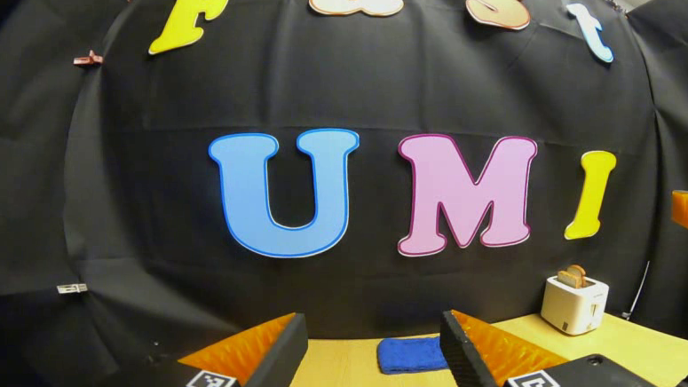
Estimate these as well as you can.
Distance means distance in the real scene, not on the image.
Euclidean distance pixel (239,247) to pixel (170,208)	21.4 cm.
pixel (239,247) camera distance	62.7 cm.
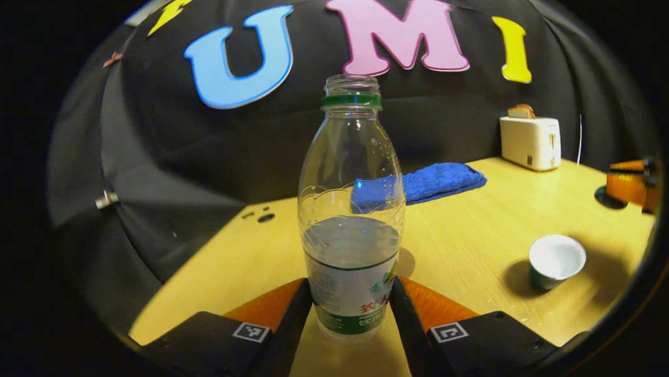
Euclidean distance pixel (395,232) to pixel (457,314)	6.7 cm.
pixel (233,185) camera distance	58.4 cm.
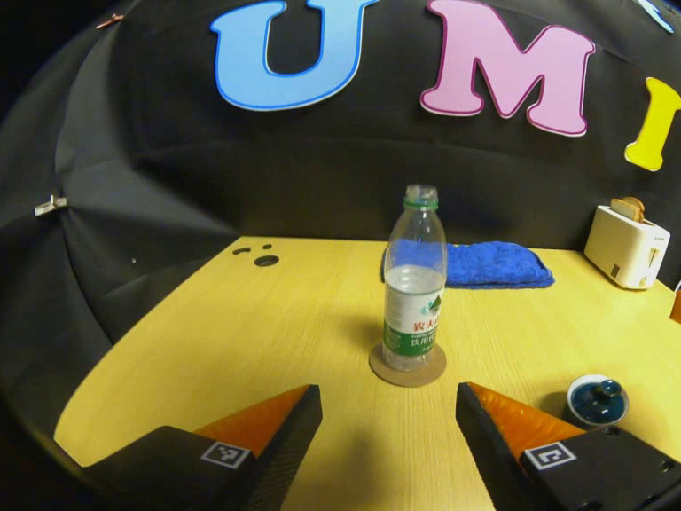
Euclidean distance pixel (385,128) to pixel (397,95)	7.4 cm.
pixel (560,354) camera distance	28.5 cm.
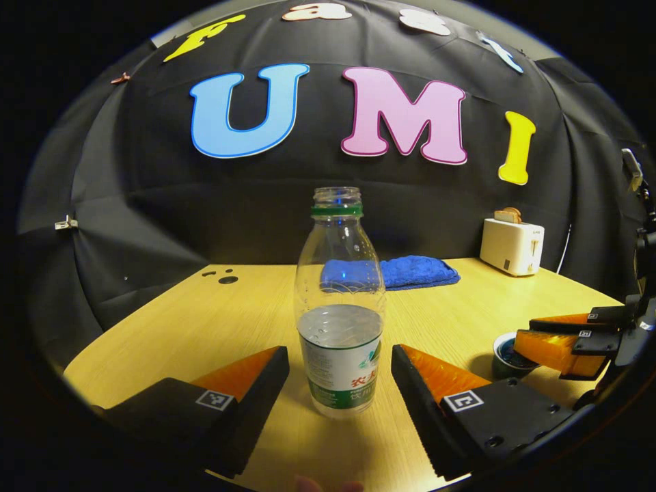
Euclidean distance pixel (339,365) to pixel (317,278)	6.9 cm.
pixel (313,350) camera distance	13.0 cm.
